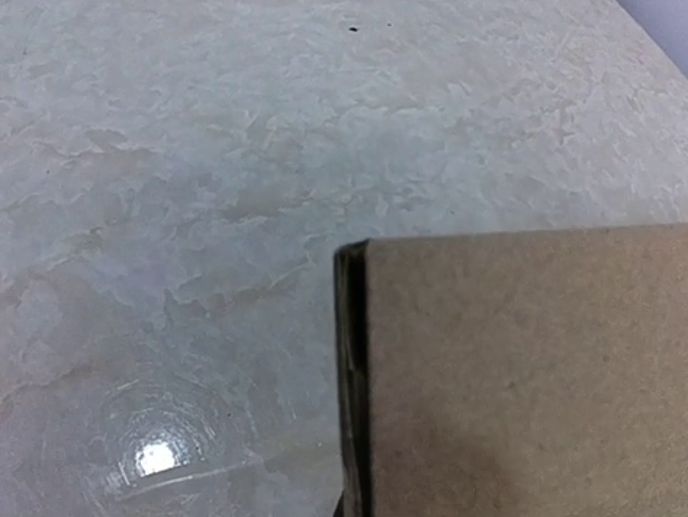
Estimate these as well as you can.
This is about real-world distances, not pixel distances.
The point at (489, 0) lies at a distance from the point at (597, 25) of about 16.1 centimetres.
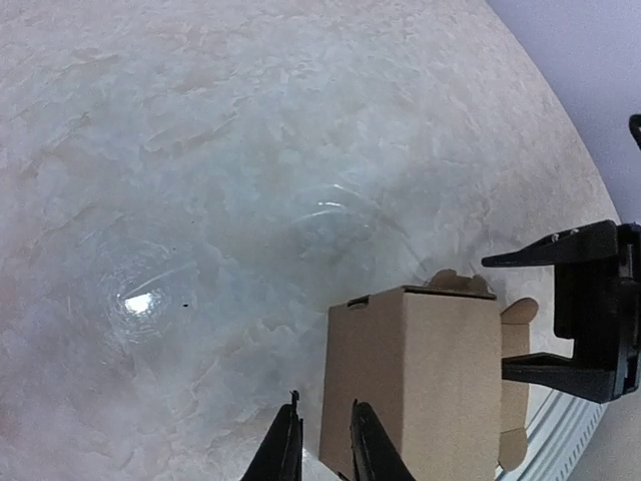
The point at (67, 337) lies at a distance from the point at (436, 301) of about 21.5 centimetres.
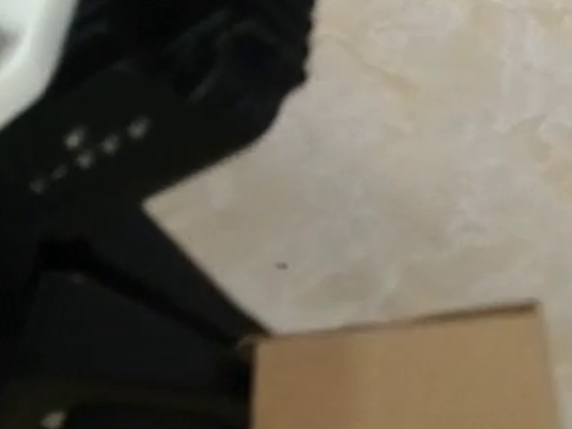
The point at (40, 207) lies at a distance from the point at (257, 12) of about 4.2 centimetres.
